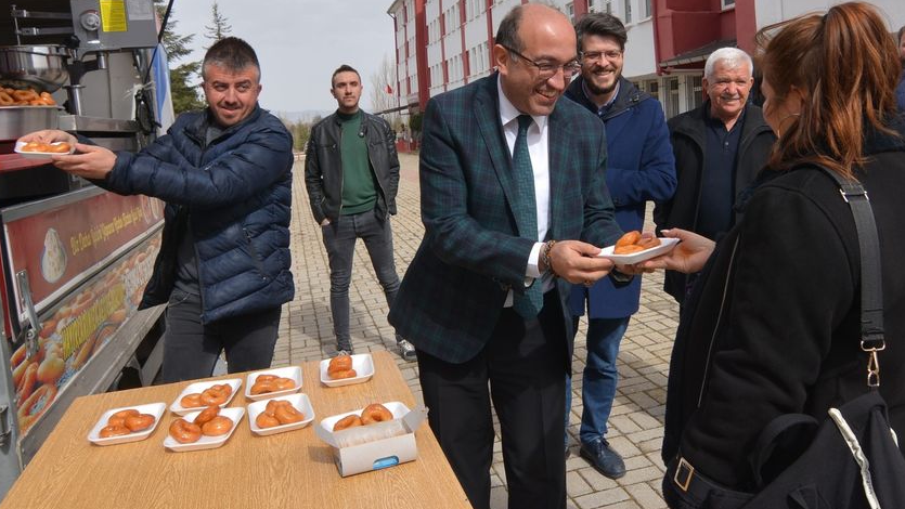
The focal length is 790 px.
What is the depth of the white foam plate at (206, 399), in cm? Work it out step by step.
Endpoints: (173, 401), (238, 389)
True size: about 20.4 cm
Apparent size = sqrt((238 - 173)^2 + (401 - 389)^2) = 66 px
Depth = focal length * true size / apparent size = 790 * 20.4 / 66 = 244.2 cm
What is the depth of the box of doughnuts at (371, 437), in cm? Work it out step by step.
Endpoints: (321, 438), (425, 414)
True size: about 24.7 cm
Apparent size = sqrt((425 - 321)^2 + (438 - 414)^2) = 107 px
Depth = focal length * true size / apparent size = 790 * 24.7 / 107 = 182.4 cm
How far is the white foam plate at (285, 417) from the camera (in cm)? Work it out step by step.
Endpoints: (248, 421), (312, 408)
True size: about 17.9 cm
Apparent size = sqrt((312 - 248)^2 + (421 - 408)^2) = 65 px
Depth = focal length * true size / apparent size = 790 * 17.9 / 65 = 217.6 cm
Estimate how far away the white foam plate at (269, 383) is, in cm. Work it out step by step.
Endpoints: (245, 387), (302, 379)
True size: about 18.3 cm
Apparent size = sqrt((302 - 245)^2 + (387 - 379)^2) = 58 px
Depth = focal length * true size / apparent size = 790 * 18.3 / 58 = 249.3 cm
